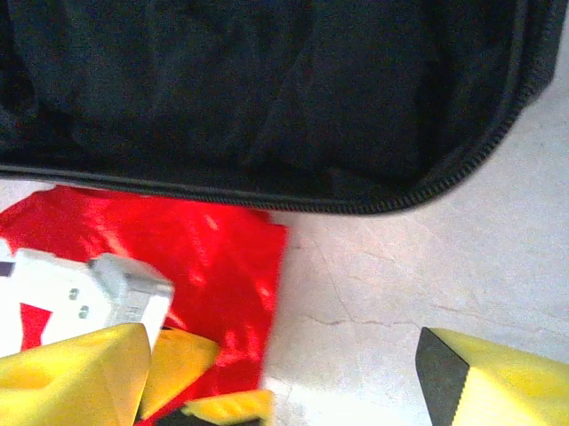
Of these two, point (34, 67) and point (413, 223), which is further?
point (34, 67)

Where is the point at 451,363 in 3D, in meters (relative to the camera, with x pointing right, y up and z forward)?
(0.038, -0.033, 0.077)

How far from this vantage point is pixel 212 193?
5.95 inches

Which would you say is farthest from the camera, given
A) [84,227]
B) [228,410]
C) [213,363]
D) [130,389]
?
[84,227]

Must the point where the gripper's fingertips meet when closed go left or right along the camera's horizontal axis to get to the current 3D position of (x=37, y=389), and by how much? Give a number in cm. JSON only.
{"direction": "left", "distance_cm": 4.4}

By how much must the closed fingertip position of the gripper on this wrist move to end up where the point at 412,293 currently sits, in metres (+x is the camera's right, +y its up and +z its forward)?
(0.076, -0.011, 0.110)

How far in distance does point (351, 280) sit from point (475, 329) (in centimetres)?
7.2

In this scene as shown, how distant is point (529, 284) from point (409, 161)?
0.088 m

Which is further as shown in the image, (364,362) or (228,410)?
(364,362)

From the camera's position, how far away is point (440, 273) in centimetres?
19.7

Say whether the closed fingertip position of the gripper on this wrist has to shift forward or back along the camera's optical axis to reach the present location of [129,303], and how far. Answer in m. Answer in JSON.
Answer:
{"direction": "forward", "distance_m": 0.046}

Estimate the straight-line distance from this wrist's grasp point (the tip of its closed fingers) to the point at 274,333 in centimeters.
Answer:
15.5

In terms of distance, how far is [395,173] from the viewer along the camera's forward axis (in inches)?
7.56

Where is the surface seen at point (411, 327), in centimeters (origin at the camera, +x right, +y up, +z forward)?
(7.6, -6.6, 20.2)

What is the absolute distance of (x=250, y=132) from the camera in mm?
210

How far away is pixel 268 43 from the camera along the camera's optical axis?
0.666 ft

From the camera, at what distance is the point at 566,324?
0.171 m

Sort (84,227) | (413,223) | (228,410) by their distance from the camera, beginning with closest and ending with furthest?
(228,410) → (413,223) → (84,227)

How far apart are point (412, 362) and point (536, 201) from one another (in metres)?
0.110

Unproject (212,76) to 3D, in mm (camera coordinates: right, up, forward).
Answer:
(-42, 85, 215)

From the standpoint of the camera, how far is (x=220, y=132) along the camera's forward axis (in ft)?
0.713

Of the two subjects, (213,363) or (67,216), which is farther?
(67,216)

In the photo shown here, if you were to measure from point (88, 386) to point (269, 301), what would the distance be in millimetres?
169

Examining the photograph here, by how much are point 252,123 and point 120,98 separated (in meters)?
0.101

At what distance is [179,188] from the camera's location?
0.154 metres

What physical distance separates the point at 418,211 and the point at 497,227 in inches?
1.61

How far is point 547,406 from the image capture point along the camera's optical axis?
57 millimetres
